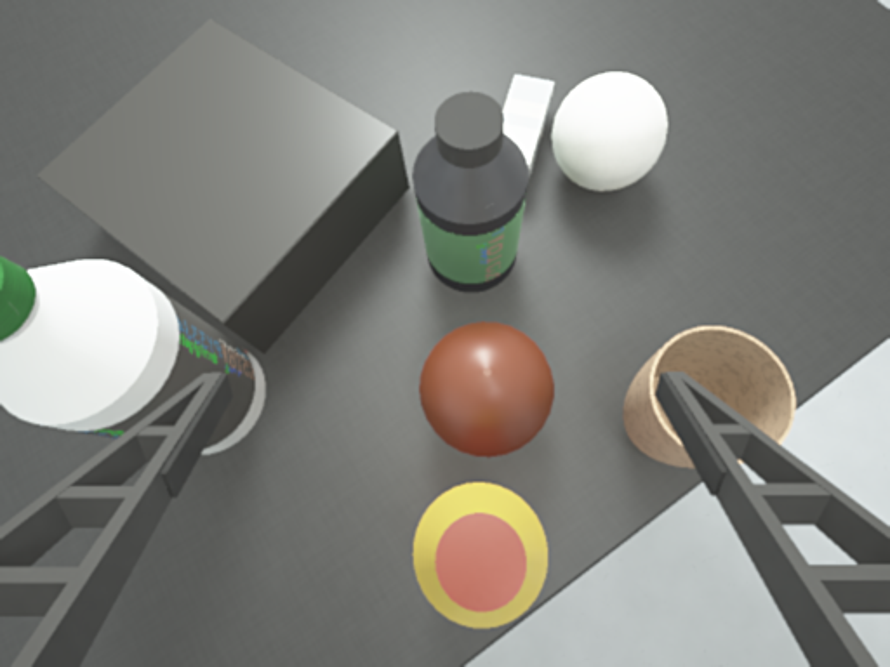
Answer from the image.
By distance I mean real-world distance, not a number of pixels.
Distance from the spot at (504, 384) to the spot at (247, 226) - 6.5 inches
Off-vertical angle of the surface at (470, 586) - 90 degrees
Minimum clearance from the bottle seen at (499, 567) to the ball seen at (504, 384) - 0.6 inches
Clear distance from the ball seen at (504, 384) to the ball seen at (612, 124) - 4.3 inches
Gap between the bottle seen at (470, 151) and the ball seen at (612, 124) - 1.6 inches
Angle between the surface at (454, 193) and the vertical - 33 degrees
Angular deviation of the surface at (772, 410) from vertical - 1 degree
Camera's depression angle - 71 degrees
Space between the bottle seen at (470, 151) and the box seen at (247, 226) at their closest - 1.3 inches
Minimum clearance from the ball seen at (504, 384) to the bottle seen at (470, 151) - 1.3 inches
